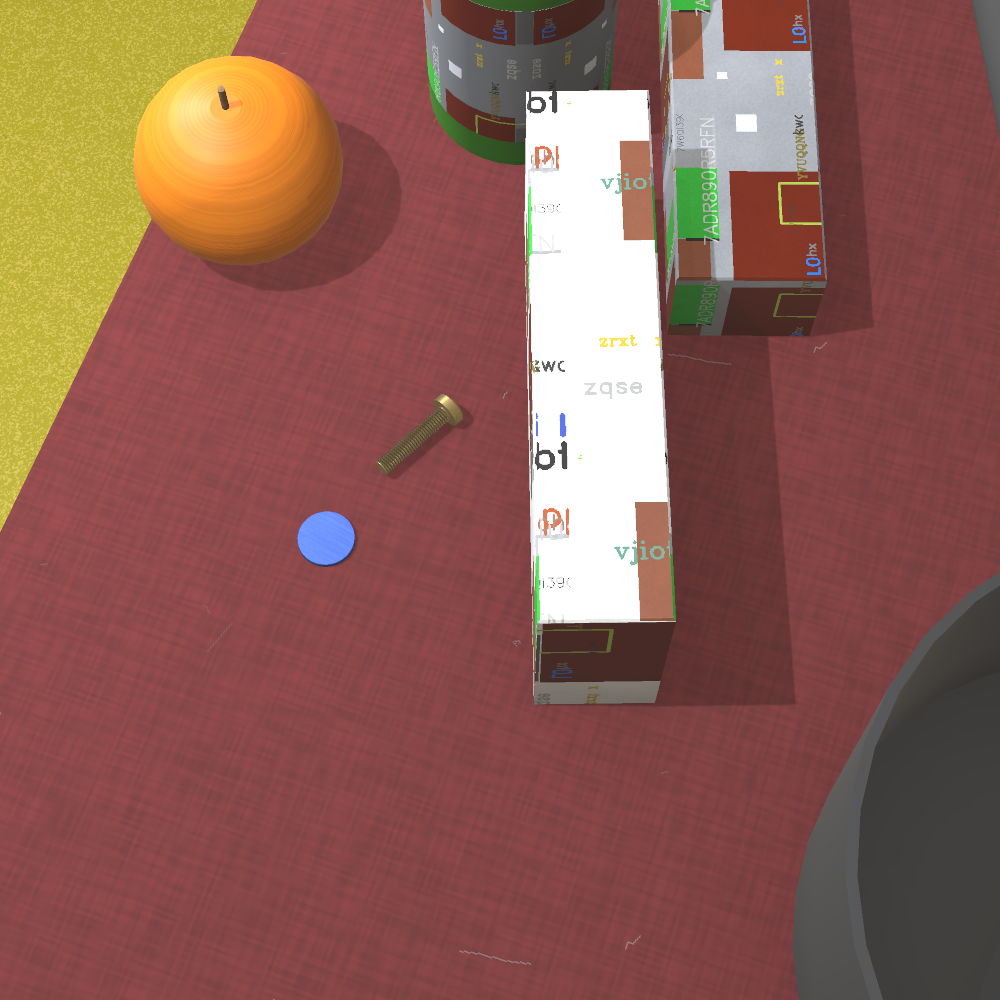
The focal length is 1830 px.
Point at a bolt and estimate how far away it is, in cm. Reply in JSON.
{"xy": [422, 432], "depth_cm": 62.7}
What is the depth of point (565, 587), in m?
0.52
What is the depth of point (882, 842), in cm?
57.6
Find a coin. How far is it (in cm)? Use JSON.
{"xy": [326, 539], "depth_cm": 61.8}
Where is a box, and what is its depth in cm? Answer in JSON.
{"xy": [595, 401], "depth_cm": 54.6}
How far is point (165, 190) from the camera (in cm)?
61.3
